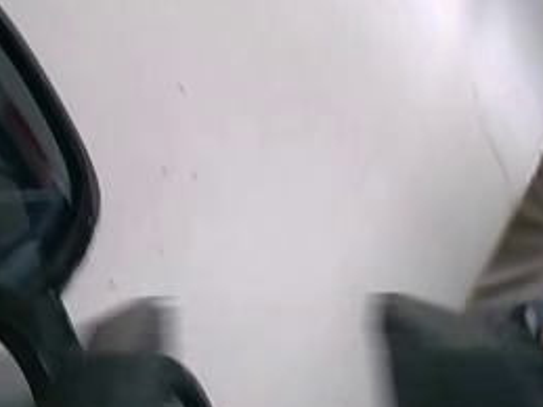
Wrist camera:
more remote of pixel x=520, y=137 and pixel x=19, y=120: Pixel x=520, y=137
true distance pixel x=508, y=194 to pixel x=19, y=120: 7.9 in
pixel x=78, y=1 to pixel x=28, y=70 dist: 1.2 in
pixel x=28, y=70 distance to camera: 5.4 in
